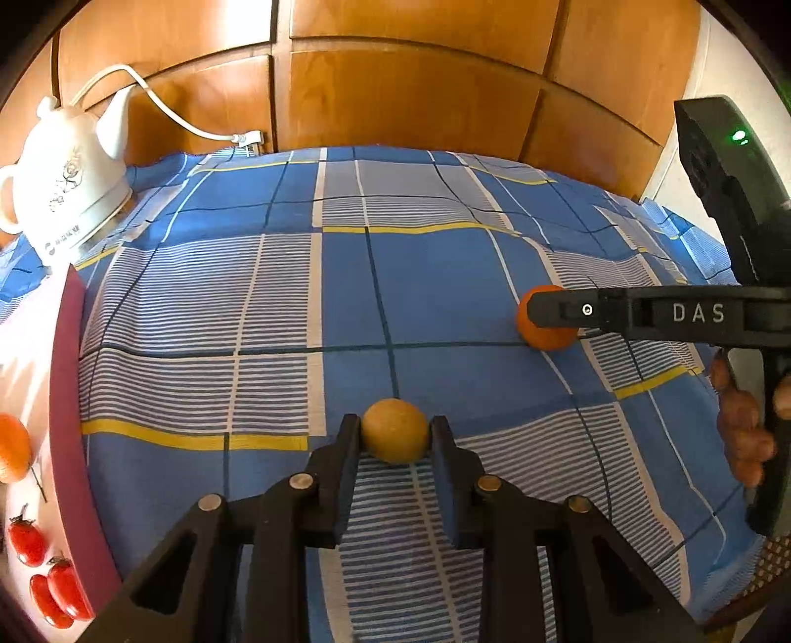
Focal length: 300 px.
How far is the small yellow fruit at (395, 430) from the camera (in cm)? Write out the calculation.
True size ≈ 2.5 cm
Edge pixels: (395, 398), (395, 463)
Size in the image = 463 - 398 = 65 px
Distance = focal length * true size / size in the image = 300 * 2.5 / 65 = 11.5 cm
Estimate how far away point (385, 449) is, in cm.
10.7
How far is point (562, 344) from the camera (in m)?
0.152
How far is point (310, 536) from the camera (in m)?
0.062
